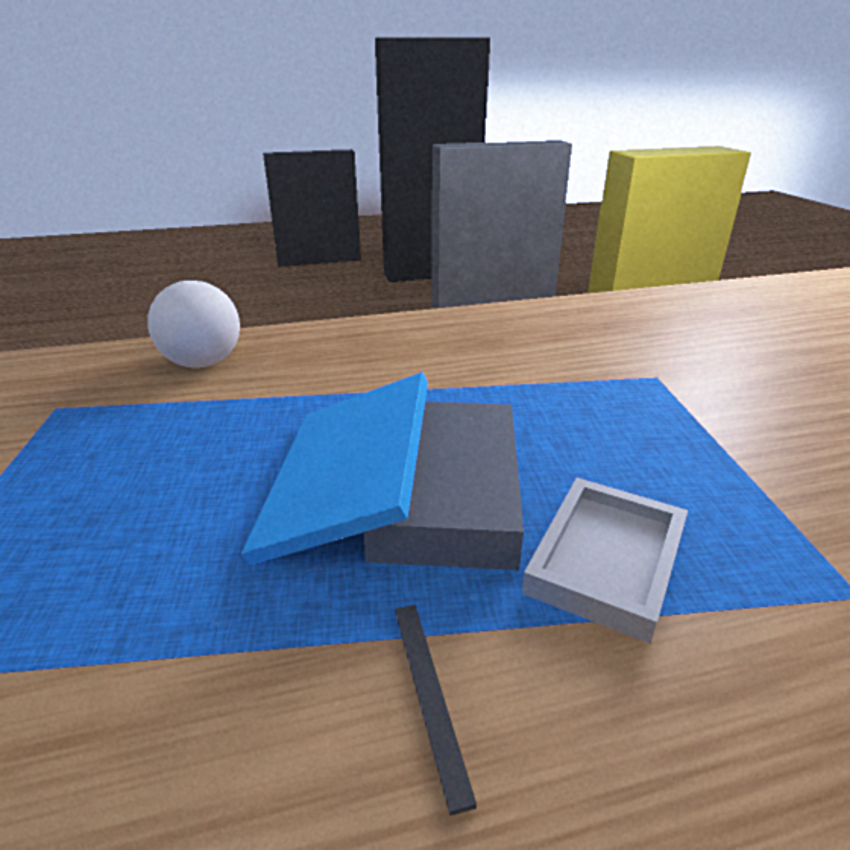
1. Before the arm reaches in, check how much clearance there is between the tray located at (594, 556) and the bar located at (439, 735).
around 5.5 centimetres
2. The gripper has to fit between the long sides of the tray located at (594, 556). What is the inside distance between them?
around 5.1 centimetres
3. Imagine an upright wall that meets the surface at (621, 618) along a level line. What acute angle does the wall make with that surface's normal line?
around 89 degrees
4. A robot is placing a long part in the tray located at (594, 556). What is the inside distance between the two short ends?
around 7.6 centimetres
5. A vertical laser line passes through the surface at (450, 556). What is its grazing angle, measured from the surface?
around 0 degrees
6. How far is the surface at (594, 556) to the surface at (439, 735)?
around 12.9 centimetres
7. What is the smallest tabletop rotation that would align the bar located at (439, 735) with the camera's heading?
around 14 degrees
